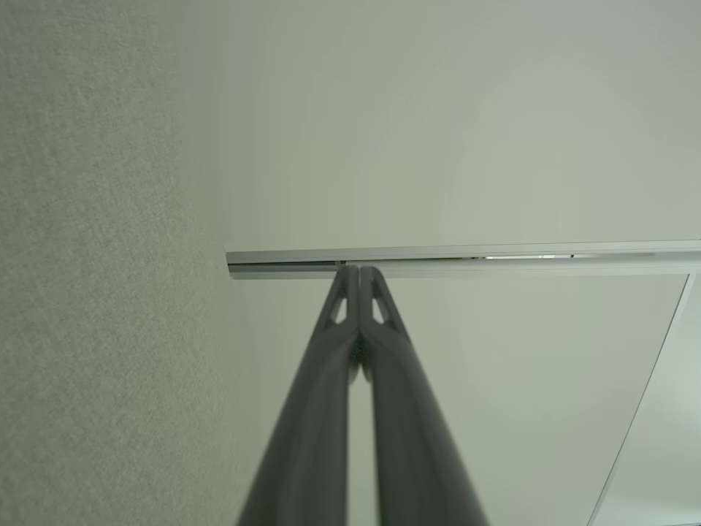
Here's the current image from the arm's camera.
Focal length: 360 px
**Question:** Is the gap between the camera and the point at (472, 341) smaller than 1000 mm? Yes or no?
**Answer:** yes

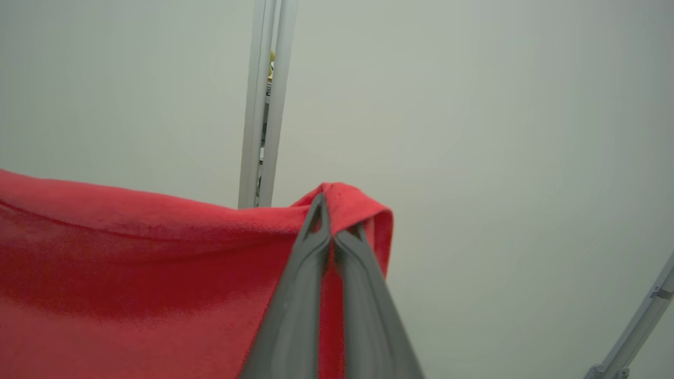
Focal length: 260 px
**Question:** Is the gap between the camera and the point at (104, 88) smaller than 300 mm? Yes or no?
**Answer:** no

